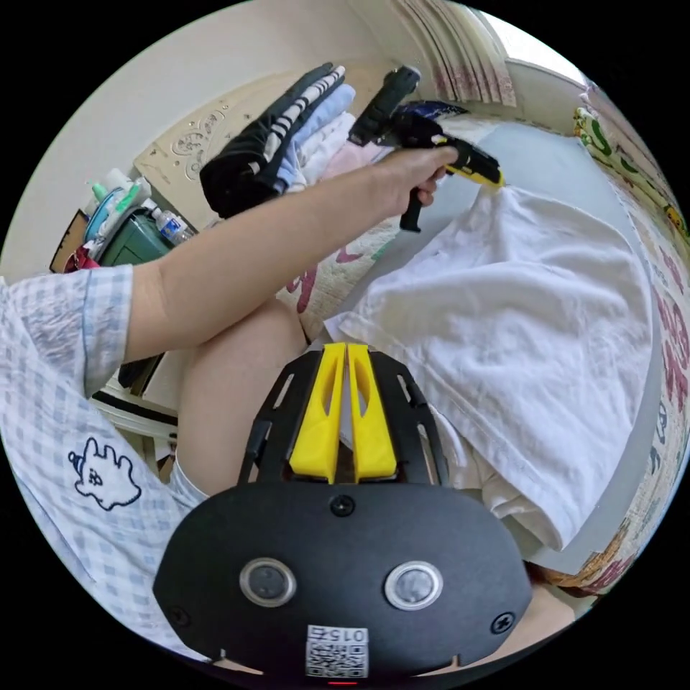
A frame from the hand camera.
[request] What is the distance between the camera and the spot at (367, 495)?
[reply] ~0.046 m
[request] Find the real distance, not the image one, between the spot at (249, 497) and the spot at (261, 497).
[reply] ~0.004 m
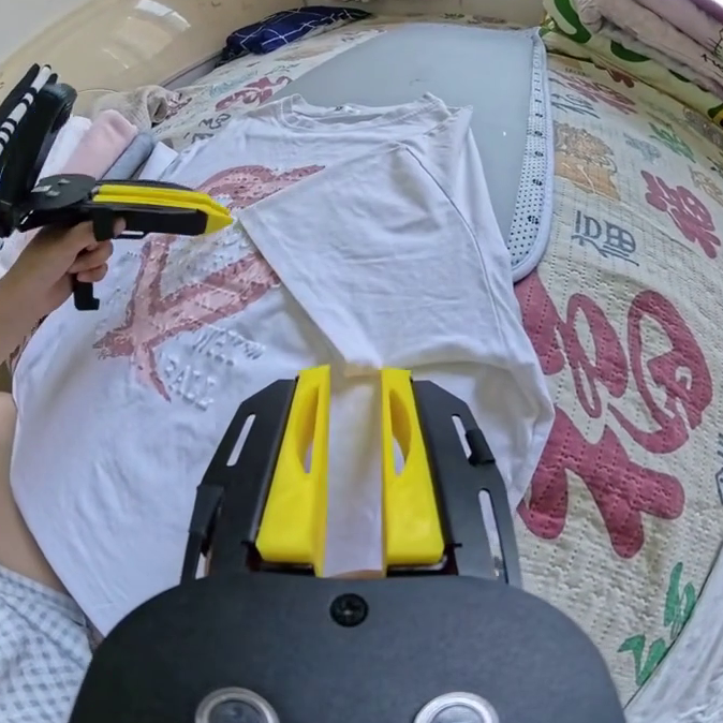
[request] What is the distance between the camera and the spot at (305, 161)?
[reply] ~0.357 m
[request] Find the real distance, not the image one, between the spot at (542, 268) and the spot at (552, 253).
[reply] ~0.026 m
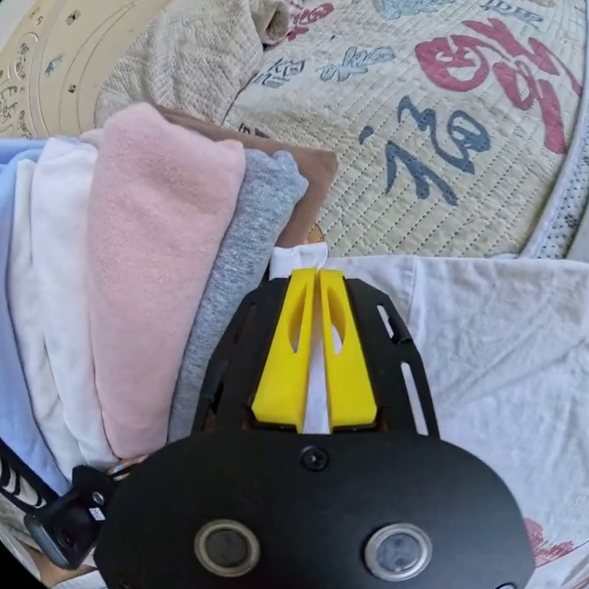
[request] What is the distance between the camera and the spot at (448, 200)?
[reply] ~0.165 m
[request] Find the real distance, not the image one, between the spot at (168, 160) and the spot at (132, 201).
[reply] ~0.031 m
